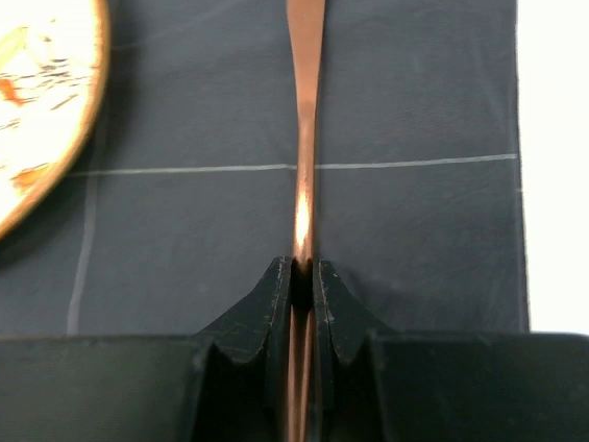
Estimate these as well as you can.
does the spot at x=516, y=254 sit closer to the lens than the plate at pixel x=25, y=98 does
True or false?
true
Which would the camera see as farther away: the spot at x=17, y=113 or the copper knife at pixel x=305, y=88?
the spot at x=17, y=113
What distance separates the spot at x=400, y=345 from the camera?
~33 millimetres
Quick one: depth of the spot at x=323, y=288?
~111 millimetres
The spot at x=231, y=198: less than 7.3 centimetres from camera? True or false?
false
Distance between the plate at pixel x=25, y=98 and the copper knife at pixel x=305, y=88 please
~126 millimetres
